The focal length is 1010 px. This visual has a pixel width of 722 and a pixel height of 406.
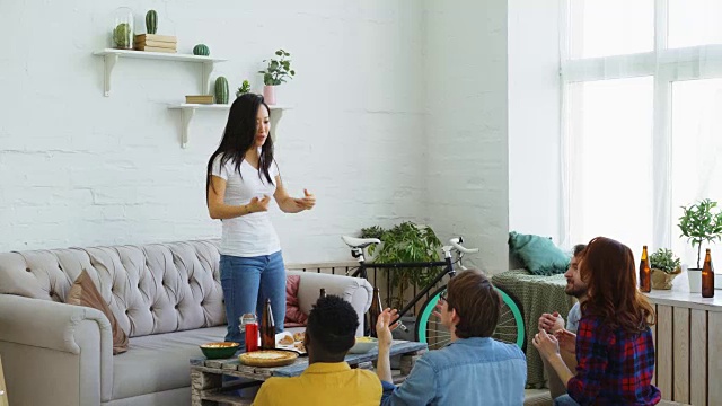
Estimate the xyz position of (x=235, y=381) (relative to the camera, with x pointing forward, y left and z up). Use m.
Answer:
(4.31, 0.53, -0.76)

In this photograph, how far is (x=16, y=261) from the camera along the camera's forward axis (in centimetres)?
457

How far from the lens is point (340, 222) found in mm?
6180

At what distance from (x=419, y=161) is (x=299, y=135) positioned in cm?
96

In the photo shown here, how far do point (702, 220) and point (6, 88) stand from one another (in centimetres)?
351

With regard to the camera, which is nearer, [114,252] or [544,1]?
[114,252]

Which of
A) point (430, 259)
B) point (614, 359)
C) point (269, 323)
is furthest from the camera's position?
point (430, 259)

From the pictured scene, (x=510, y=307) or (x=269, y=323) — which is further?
(x=510, y=307)

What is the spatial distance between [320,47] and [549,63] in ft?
4.62

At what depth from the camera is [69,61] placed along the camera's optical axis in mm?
5062

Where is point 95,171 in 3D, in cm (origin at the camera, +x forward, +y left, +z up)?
(516, 135, 16)

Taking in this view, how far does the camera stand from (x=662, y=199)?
5652 millimetres

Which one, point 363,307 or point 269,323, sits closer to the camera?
point 269,323

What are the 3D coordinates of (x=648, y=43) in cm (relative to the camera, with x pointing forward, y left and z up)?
(573, -162, 90)

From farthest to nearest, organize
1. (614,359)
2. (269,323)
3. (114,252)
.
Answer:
(114,252)
(269,323)
(614,359)

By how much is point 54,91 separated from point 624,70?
10.3 feet

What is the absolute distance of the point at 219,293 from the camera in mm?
5180

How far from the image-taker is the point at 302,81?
19.7 feet

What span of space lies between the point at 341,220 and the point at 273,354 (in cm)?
245

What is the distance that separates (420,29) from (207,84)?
1697 mm

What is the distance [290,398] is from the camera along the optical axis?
8.80 feet

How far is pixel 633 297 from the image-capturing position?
9.98 ft

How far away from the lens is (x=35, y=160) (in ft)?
16.3
